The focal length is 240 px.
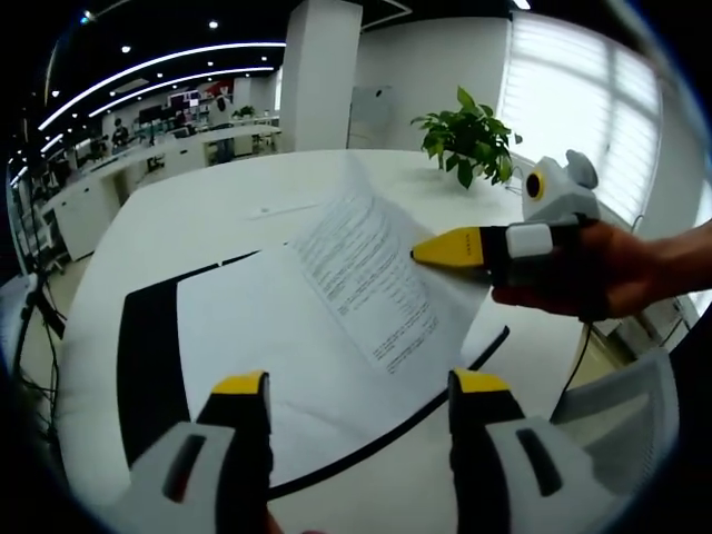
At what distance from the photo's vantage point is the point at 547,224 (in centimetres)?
12.1

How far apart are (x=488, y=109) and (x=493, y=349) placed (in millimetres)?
871

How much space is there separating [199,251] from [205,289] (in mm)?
108

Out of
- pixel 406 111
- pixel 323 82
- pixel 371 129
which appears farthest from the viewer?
pixel 371 129

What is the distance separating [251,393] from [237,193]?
0.600 m

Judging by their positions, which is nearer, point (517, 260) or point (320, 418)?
point (517, 260)

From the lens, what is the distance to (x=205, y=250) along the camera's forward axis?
34.2 centimetres

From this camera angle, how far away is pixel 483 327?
0.261m

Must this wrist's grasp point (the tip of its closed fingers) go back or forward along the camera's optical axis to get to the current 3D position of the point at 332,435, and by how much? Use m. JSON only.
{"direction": "forward", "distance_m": 0.043}

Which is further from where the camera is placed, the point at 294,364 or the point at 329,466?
the point at 294,364

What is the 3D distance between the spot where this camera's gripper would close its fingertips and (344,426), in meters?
0.093

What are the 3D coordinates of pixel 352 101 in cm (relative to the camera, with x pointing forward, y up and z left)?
(295.5, 254.0, 10.1)

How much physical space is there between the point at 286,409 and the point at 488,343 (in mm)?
234

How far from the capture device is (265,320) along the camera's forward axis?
0.810 ft

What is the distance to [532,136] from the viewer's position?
1526 mm

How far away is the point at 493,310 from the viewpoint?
0.302m

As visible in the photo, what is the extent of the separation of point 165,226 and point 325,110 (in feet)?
8.885

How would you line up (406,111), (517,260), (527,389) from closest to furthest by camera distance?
(517,260) < (527,389) < (406,111)

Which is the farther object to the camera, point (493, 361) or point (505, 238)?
point (493, 361)

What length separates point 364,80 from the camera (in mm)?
2659

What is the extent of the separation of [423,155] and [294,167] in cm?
89.1

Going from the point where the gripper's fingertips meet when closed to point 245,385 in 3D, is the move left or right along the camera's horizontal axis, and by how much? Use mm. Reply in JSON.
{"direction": "left", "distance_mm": 52}

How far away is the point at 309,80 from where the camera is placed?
2000 mm

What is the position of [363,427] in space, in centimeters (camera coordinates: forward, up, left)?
(16.6, -13.7, -0.4)

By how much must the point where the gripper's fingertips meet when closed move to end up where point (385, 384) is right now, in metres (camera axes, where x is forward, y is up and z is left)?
(0.085, -0.052, -0.022)

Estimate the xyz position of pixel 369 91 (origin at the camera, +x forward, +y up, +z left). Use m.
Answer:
(2.670, 2.509, -0.161)

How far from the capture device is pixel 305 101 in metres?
2.165
